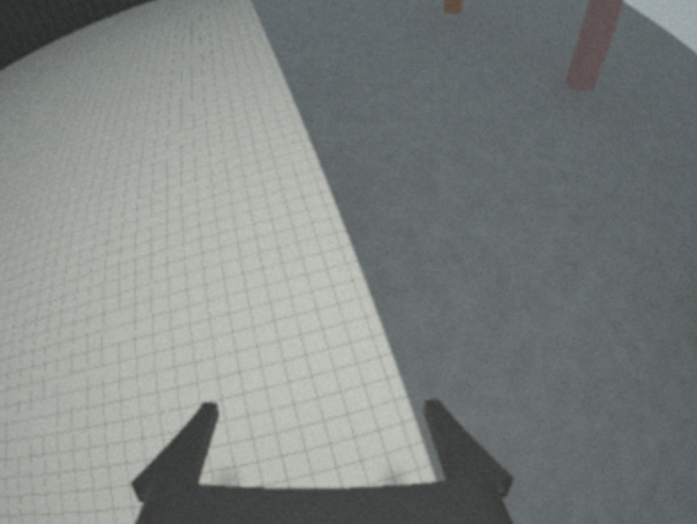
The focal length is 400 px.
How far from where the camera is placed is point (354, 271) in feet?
1.089

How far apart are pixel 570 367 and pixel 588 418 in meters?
0.162

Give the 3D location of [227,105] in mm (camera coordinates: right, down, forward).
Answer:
(-156, -208, 485)

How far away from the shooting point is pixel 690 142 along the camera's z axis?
66.42 inches

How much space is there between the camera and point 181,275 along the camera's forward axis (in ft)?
1.099

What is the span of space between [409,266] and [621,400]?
2.590 ft

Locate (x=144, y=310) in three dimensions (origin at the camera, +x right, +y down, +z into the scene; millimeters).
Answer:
(-178, 40, 316)

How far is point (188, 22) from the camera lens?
0.700m

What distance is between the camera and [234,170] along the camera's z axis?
0.408 meters

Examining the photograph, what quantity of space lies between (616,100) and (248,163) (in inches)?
93.15

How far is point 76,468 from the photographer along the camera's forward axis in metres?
0.235

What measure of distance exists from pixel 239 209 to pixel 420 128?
1410 mm

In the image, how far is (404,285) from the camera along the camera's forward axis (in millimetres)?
1192

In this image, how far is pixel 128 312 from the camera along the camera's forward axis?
1.033 ft

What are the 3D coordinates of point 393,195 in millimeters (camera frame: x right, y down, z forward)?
(160, -235, 1400)

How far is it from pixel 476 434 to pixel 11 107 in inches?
53.43

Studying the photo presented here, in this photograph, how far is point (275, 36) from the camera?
7.341 ft
